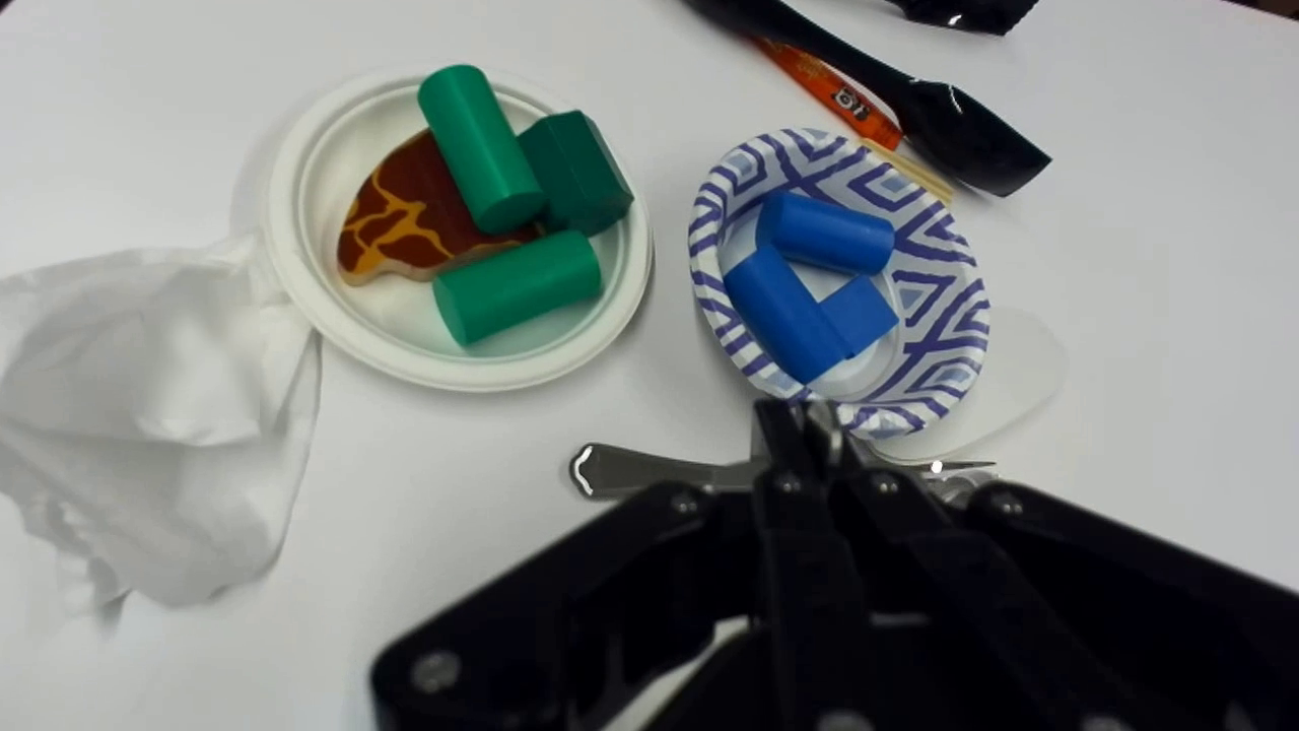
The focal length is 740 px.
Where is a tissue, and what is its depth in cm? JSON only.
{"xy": [159, 343], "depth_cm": 22.9}
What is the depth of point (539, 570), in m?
0.103
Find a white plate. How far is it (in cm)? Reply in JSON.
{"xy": [377, 318], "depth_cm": 28.1}
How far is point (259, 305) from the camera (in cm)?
26.1
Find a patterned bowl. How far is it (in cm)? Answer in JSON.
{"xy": [800, 160], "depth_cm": 35.3}
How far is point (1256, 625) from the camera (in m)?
0.093
